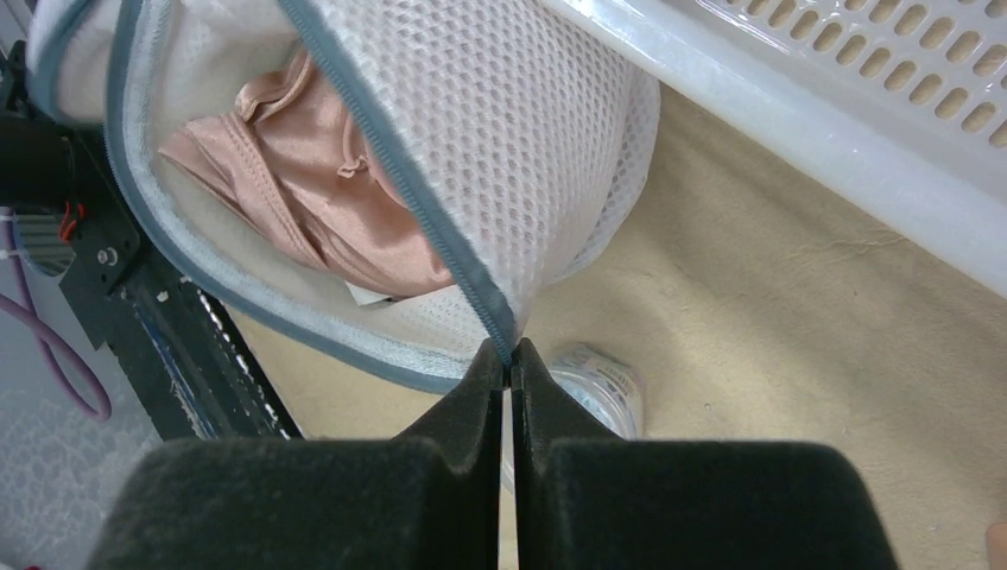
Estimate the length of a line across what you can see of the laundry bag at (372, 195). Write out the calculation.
Actual span ≈ 18.5 cm
Opposite edges: (124, 195), (638, 195)
Span in pixels = 638 - 124 = 514 px
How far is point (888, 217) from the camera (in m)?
0.105
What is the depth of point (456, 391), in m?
0.101
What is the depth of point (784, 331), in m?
0.210
